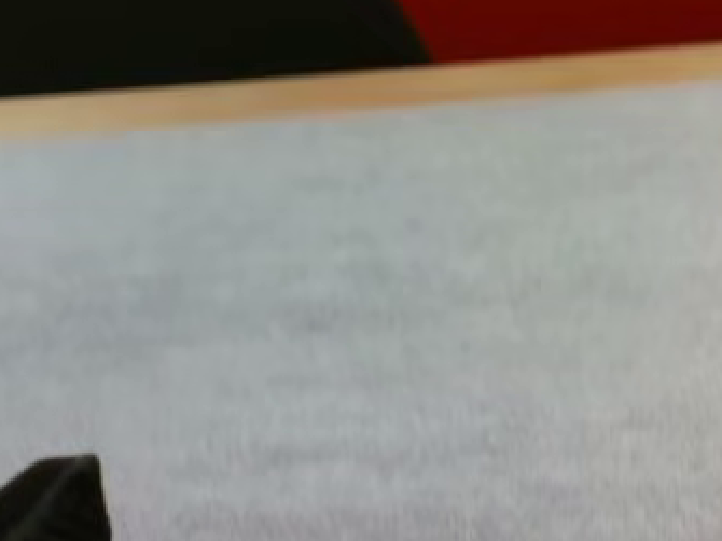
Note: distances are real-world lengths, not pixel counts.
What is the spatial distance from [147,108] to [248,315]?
236mm

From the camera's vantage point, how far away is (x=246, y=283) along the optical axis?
24.75 inches

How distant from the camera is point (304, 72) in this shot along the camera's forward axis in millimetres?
1071

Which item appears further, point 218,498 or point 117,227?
point 117,227

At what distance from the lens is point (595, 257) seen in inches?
23.34

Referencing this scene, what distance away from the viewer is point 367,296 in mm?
602

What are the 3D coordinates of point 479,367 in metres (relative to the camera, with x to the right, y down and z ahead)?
(0.049, 0.041, 0.546)

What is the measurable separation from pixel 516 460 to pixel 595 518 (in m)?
0.04

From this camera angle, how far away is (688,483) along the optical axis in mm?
471

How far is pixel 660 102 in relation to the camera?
2.266 ft

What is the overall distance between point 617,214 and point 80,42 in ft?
2.02

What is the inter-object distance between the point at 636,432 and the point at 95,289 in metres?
0.28

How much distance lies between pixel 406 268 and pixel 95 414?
0.15 meters

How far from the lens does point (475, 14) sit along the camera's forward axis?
3.297 feet

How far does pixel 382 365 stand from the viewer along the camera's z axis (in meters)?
0.56

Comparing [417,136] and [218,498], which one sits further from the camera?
[417,136]

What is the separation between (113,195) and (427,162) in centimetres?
17.4

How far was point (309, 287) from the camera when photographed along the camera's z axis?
24.23 inches

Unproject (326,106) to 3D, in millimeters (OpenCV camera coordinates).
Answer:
(-20, -95, 758)

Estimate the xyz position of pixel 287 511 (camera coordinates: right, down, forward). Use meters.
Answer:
(-0.028, 0.092, 0.500)

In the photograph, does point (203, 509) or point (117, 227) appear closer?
point (203, 509)
